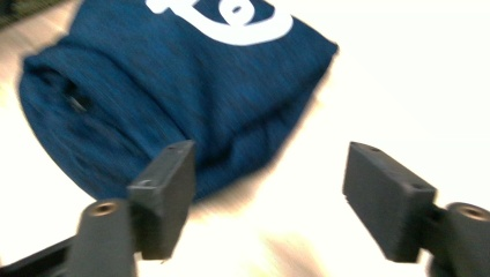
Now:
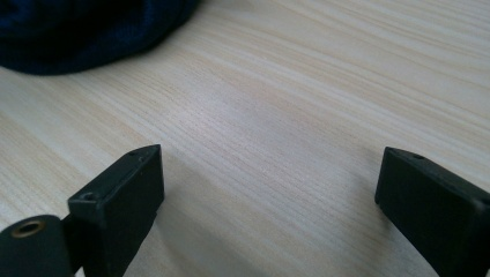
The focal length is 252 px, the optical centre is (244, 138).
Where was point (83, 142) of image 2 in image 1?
hidden
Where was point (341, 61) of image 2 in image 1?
hidden
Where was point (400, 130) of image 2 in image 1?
hidden
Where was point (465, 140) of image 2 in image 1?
out of view
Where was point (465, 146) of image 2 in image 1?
out of view
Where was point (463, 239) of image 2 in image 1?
on the gripper
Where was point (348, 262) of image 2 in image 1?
out of view
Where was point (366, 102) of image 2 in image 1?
hidden
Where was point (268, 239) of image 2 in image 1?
out of view
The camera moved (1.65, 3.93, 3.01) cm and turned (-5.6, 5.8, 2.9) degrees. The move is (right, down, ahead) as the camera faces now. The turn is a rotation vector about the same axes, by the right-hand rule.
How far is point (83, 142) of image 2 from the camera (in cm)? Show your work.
In image 1: hidden, so can't triangulate
Depth by eye: about 11.5 cm
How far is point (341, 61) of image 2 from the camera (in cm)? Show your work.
In image 1: hidden, so can't triangulate
Depth by eye: about 13.7 cm
